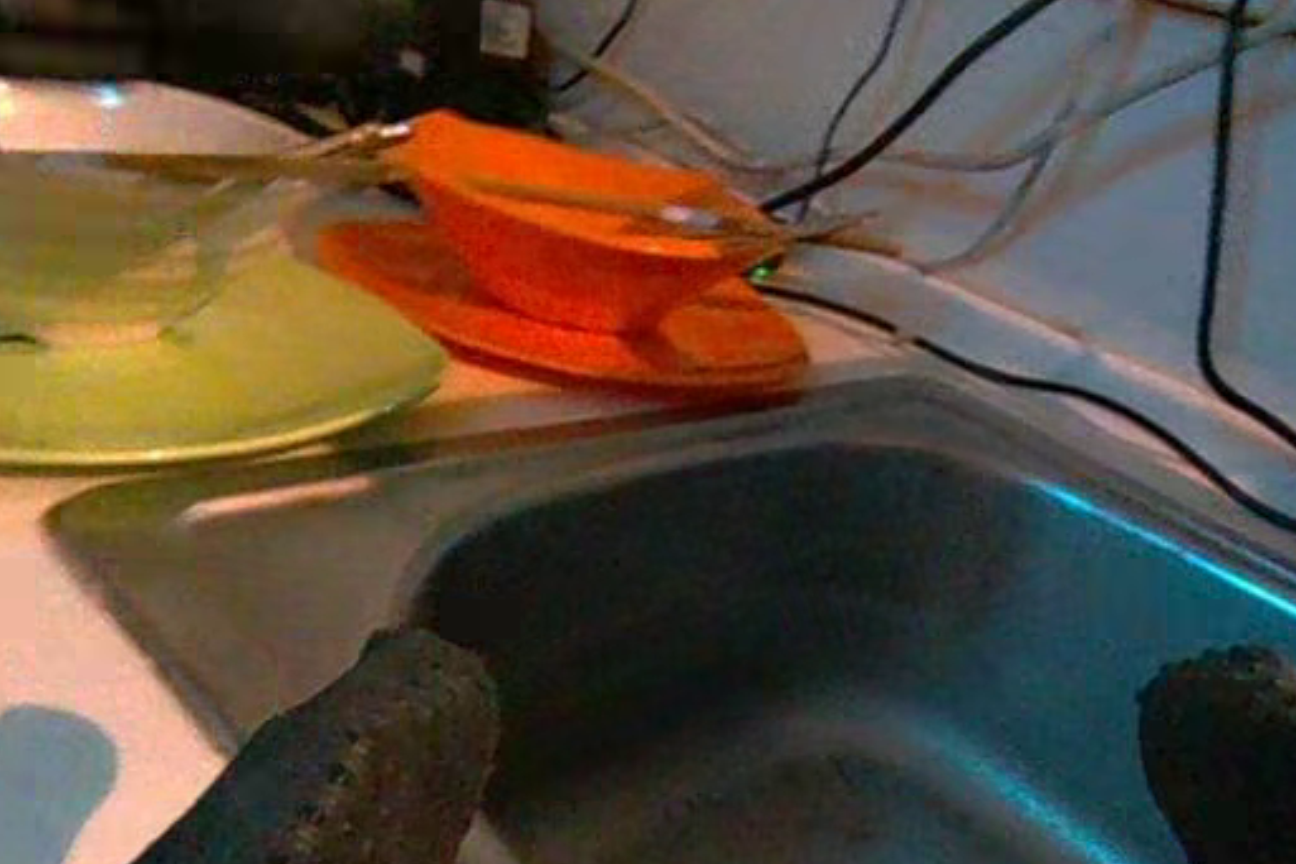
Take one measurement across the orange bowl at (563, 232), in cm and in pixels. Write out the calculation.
True size ≈ 13.2 cm
Edge pixels: (419, 197), (736, 275)
Size in pixels = √((736 - 419)² + (275 - 197)²) = 326 px
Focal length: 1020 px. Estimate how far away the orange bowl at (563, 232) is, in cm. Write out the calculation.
Depth = focal length × true size / size in pixels = 1020 × 13.2 / 326 = 41.3 cm
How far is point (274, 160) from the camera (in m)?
0.29
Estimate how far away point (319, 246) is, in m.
0.44
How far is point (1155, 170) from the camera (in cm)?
47.9
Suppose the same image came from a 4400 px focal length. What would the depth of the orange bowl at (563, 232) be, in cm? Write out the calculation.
Depth = focal length × true size / size in pixels = 4400 × 13.2 / 326 = 178.2 cm
